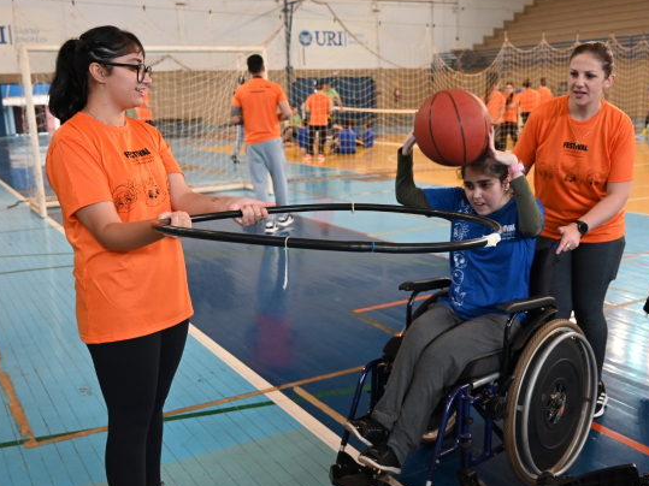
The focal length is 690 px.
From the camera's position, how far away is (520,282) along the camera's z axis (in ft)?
8.09

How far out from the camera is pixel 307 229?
736cm

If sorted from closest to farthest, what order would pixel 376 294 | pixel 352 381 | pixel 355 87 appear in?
pixel 352 381 → pixel 376 294 → pixel 355 87

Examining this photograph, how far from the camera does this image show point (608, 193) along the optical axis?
2703mm

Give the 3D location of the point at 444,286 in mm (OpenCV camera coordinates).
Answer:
(485, 177, 2732)

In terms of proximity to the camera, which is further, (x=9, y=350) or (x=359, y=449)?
(x=9, y=350)

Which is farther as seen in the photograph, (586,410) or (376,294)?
(376,294)

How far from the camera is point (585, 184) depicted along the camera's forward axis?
2.75 metres

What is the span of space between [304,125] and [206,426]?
13055mm

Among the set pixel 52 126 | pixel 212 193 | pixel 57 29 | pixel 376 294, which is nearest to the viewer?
pixel 376 294

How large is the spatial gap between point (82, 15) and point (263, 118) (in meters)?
14.3

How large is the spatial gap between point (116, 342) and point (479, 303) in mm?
1263

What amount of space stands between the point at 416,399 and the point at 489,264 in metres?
0.60

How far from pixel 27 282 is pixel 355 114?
54.6 ft

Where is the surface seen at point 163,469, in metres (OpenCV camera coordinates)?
(-0.63, 0.89, 2.72)

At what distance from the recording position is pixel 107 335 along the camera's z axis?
1893 mm

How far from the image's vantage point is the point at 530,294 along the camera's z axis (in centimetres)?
259

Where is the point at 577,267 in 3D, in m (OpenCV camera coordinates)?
(1.07, 0.10, 2.83)

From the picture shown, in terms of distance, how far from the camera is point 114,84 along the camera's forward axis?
6.30ft

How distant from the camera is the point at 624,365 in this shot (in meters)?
3.56

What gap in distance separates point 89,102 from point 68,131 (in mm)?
123

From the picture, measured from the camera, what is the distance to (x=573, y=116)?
281 cm

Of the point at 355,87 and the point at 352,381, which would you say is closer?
the point at 352,381
